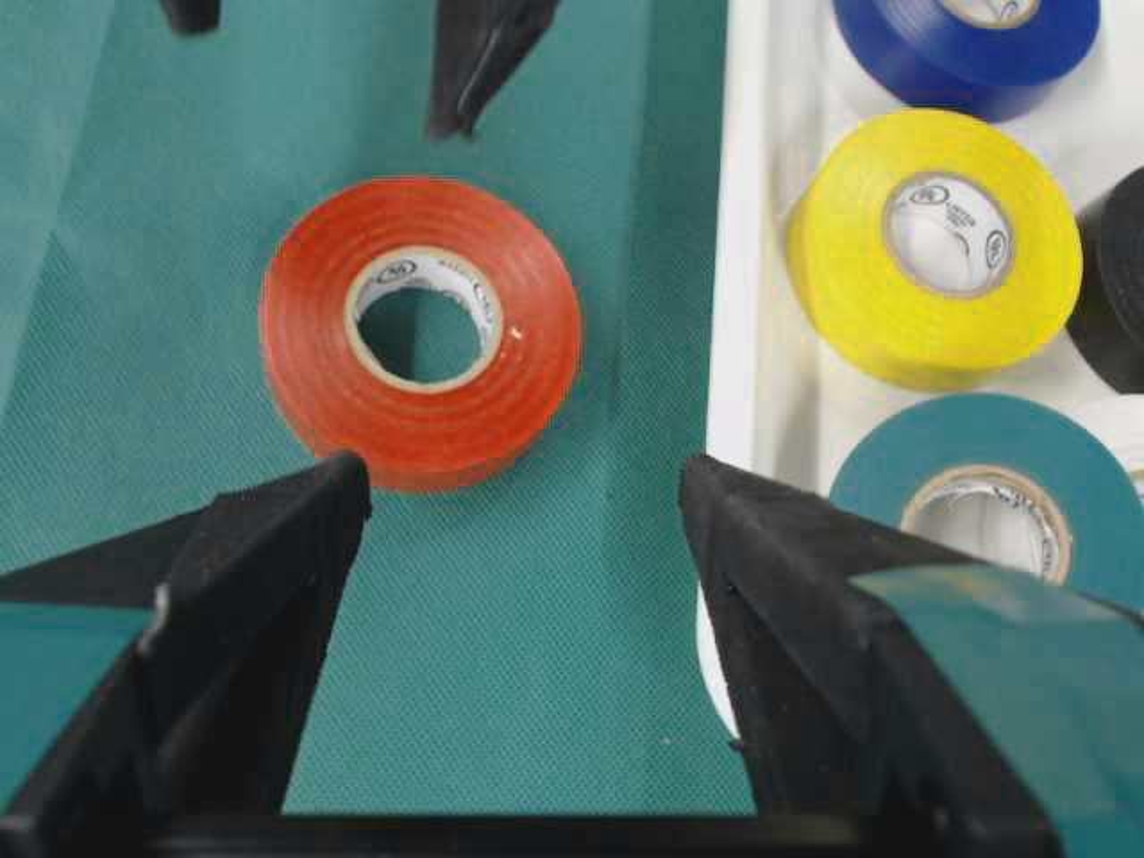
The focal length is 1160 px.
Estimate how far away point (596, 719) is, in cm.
26.6
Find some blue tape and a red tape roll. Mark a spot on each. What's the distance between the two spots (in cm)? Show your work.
Blue tape: pixel (939, 61), depth ≈ 31.5 cm
Red tape roll: pixel (386, 236), depth ≈ 27.4 cm
Difference in the image plane ≈ 15.4 cm
Depth difference = 31.5 - 27.4 = 4.1 cm
Distance = √(difference in the image plane² + depth difference²) = √(15.4² + 4.1²) = 15.9 cm
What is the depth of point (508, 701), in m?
0.263
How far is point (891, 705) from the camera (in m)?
0.085
